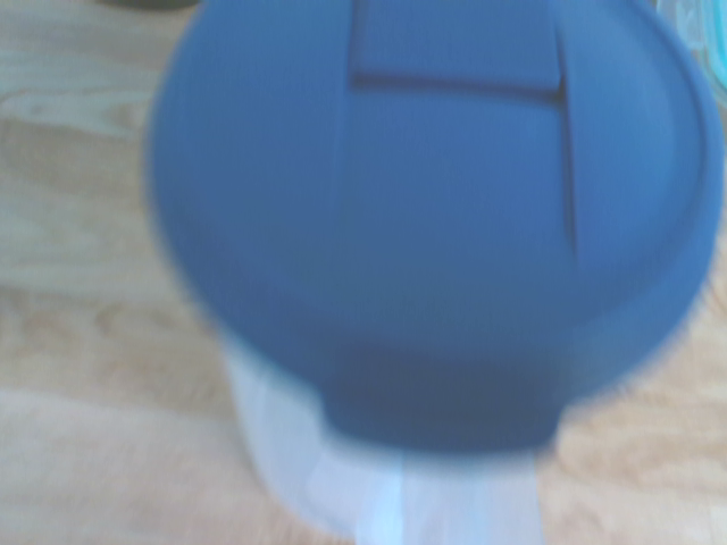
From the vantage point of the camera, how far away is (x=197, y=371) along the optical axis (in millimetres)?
332

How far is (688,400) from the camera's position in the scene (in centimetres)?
34.8

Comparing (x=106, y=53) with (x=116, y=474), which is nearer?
(x=116, y=474)

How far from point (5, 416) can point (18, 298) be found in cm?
5.9

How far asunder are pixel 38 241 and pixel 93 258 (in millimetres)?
30

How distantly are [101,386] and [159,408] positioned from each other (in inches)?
1.15

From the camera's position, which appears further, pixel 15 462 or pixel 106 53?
pixel 106 53

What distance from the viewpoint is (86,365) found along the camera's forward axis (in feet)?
1.075

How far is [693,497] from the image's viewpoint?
1.066ft

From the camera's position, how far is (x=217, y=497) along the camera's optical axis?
305mm

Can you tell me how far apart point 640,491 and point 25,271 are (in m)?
0.316

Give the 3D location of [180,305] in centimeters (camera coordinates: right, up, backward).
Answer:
(-9.3, -2.0, -34.7)

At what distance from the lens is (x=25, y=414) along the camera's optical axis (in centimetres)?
31.4

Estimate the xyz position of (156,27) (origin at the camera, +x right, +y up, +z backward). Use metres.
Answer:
(-0.131, 0.149, -0.435)

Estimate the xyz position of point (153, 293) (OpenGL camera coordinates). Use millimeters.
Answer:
(-107, -14, -349)

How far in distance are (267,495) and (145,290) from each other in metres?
0.120

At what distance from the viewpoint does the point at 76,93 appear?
404 millimetres

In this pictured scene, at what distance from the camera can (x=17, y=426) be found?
31.1 cm

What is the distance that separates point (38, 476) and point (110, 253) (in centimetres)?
11.3

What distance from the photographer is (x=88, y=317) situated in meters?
0.339
